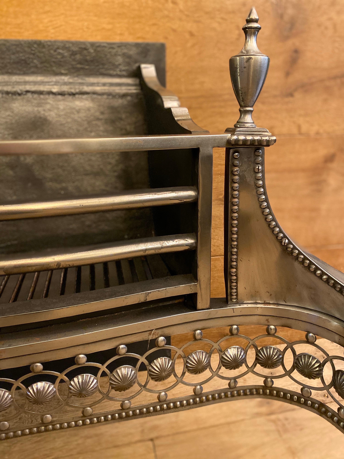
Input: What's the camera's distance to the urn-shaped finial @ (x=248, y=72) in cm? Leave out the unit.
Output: 50.6
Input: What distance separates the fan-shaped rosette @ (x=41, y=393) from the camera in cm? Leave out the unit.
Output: 51.9
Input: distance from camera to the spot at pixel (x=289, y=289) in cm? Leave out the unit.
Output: 55.6
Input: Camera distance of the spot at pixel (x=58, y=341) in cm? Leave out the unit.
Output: 50.2
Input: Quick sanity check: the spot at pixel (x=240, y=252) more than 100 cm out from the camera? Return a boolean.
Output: false
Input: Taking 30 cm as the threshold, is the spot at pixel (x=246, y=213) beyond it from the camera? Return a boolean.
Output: true
